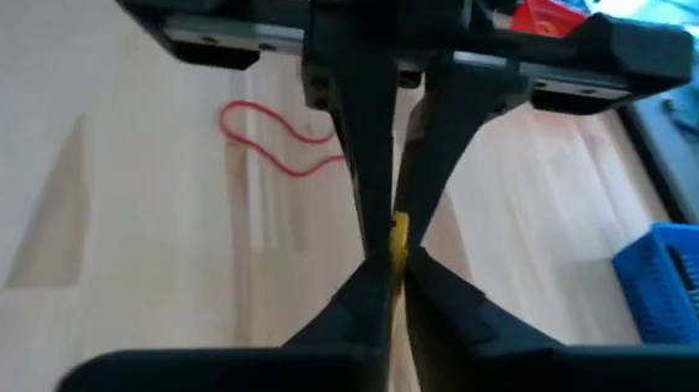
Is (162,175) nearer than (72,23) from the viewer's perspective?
Yes

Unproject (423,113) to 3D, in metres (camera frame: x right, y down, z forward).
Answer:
(0.026, -0.029, 0.138)

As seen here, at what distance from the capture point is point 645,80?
128mm

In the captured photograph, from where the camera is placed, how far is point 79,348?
0.210m

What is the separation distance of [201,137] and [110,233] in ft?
0.292

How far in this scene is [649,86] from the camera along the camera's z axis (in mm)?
131

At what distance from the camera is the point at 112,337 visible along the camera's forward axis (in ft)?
0.714

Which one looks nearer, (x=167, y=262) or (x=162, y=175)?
(x=167, y=262)

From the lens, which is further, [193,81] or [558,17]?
[558,17]

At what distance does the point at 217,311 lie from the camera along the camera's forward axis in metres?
0.242

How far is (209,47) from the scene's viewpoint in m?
0.153

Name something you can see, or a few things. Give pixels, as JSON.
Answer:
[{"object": "red-orange rubber band", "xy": [276, 141]}]

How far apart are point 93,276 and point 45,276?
0.072 ft

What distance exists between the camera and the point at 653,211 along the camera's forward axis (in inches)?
18.12

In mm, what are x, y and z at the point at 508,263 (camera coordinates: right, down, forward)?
(139, 59, 342)

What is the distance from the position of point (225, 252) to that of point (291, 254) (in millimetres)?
43

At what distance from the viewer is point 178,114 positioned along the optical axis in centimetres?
29.2

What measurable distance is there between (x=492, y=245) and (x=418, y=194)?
0.239 meters
